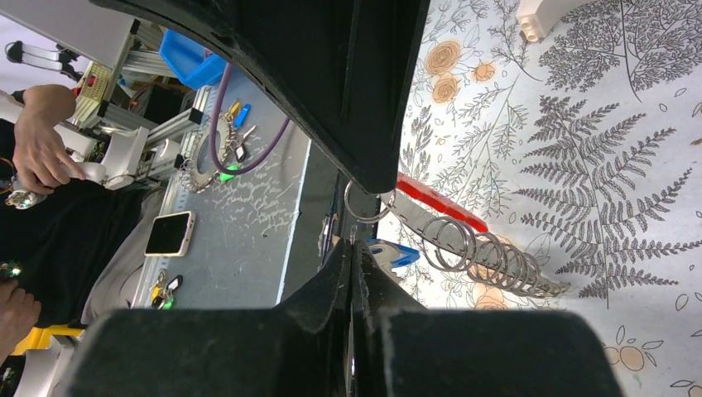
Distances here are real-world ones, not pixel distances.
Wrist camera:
distance from point [657, 270] to point [424, 263] is roughly 15.5 cm
The z-distance from the camera to point [324, 275] is 10.2 cm.
The estimated distance from point [324, 275] to point [340, 257] is 1.6 cm.
The depth at point [340, 257] is 11.7 cm.
In this image, the depth of point [657, 270] is roughly 20.6 cm.
From the lens, point [424, 263] is about 30.8 cm away.
